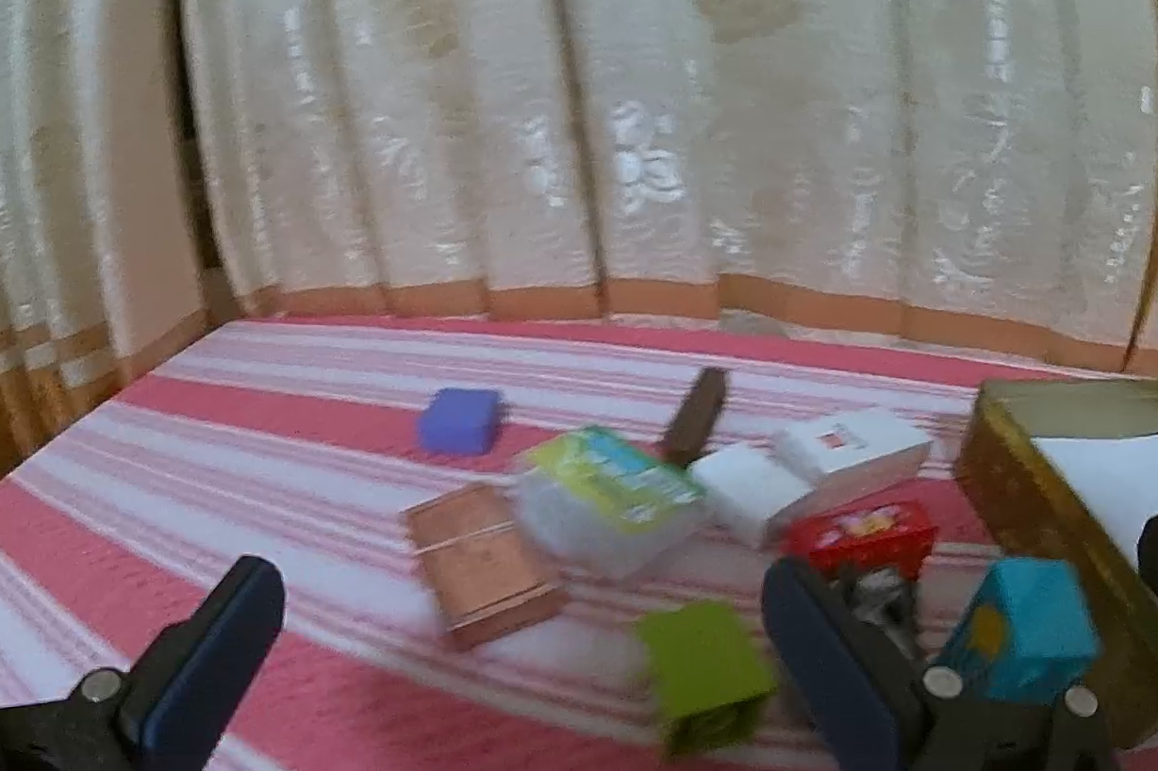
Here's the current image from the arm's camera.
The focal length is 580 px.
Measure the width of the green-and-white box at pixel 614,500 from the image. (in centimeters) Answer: Approx. 7.6 centimeters.
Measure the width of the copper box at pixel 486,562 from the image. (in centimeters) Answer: Approx. 4.4 centimeters.
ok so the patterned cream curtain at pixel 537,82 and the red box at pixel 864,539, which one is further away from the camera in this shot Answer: The patterned cream curtain.
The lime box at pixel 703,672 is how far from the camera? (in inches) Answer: Approx. 5.6 inches.
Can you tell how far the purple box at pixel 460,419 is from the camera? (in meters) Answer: Approx. 0.302 meters.
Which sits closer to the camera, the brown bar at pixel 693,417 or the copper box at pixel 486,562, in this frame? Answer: The copper box.
